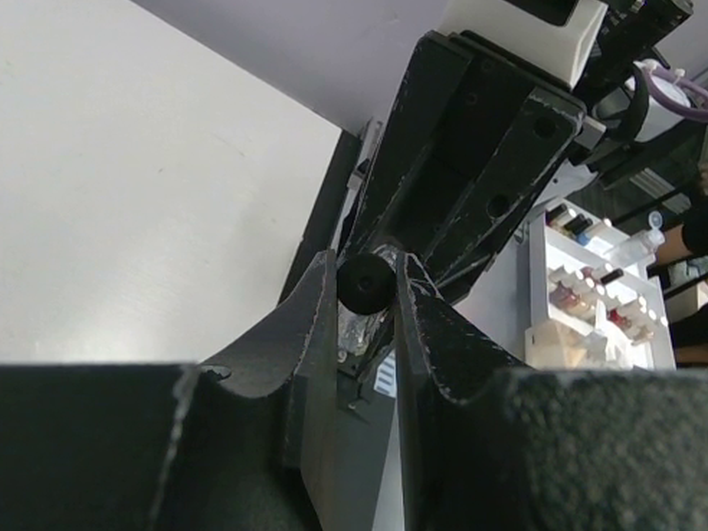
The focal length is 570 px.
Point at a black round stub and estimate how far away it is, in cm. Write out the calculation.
Position in the image: (366, 279)
Endpoints: (366, 253), (366, 314)
Size in the image = 314 - 253 = 61 px
Actual size ≈ 1.6 cm
Depth = focal length × actual size / size in the image = 570 × 1.6 / 61 = 15.0 cm
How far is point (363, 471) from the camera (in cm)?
57.4
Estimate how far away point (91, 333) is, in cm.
51.2
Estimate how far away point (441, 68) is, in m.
0.216
